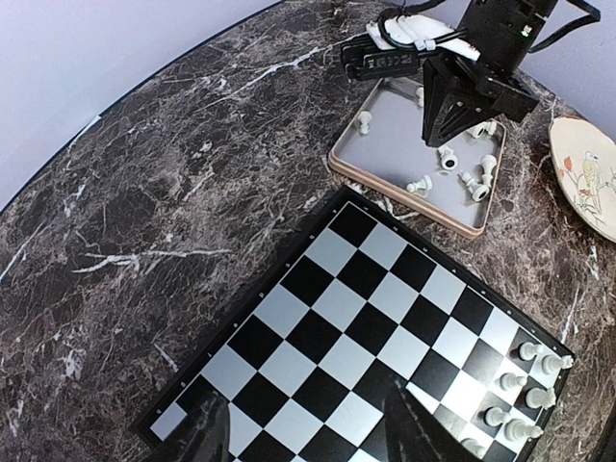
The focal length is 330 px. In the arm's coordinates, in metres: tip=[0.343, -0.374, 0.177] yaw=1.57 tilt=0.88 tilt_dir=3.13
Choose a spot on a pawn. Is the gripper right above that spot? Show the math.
Pawn: at (529, 350)
Where the gripper would land: (304, 395)
Offset right in the picture ≈ 0.191 m
Offset up in the picture ≈ 0.014 m
Picture right, in the arm's axes = (cos(yaw), sin(yaw)) = (cos(1.57), sin(1.57)) = (0.001, 1.000)
Picture up, in the arm's axes = (-sin(yaw), cos(yaw)) = (-1.000, 0.001)
Move = offset right * picture right + offset up * picture up = 0.191 * (0.001, 1.000) + 0.014 * (-1.000, 0.001) = (-0.014, 0.191) m
Goal = tip + move = (0.343, -0.374) + (-0.014, 0.191) = (0.329, -0.183) m
Distance to move = sqrt((-0.014)^2 + 0.191^2) = 0.192 m
Lined up (within 0.02 m)? 0.192 >= 0.02, so no
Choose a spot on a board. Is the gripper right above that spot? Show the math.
Board: at (367, 310)
Where the gripper would land: (304, 395)
Offset right in the picture ≈ 0.050 m
Offset up in the picture ≈ 0.064 m
Picture right, in the arm's axes = (cos(yaw), sin(yaw)) = (cos(1.57), sin(1.57)) = (0.001, 1.000)
Picture up, in the arm's axes = (-sin(yaw), cos(yaw)) = (-1.000, 0.001)
Move = offset right * picture right + offset up * picture up = 0.050 * (0.001, 1.000) + 0.064 * (-1.000, 0.001) = (-0.064, 0.050) m
Goal = tip + move = (0.343, -0.374) + (-0.064, 0.050) = (0.279, -0.324) m
Distance to move = sqrt((-0.064)^2 + 0.050^2) = 0.081 m
Lined up (within 0.02 m)? 0.081 >= 0.02, so no
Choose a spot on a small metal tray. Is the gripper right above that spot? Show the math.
Small metal tray: at (390, 158)
Where the gripper would land: (304, 395)
Offset right in the picture ≈ 0.094 m
Offset up in the picture ≈ 0.222 m
Picture right, in the arm's axes = (cos(yaw), sin(yaw)) = (cos(1.57), sin(1.57)) = (0.001, 1.000)
Picture up, in the arm's axes = (-sin(yaw), cos(yaw)) = (-1.000, 0.001)
Move = offset right * picture right + offset up * picture up = 0.094 * (0.001, 1.000) + 0.222 * (-1.000, 0.001) = (-0.222, 0.094) m
Goal = tip + move = (0.343, -0.374) + (-0.222, 0.094) = (0.121, -0.280) m
Distance to move = sqrt((-0.222)^2 + 0.094^2) = 0.241 m
Lined up (within 0.02 m)? 0.241 >= 0.02, so no
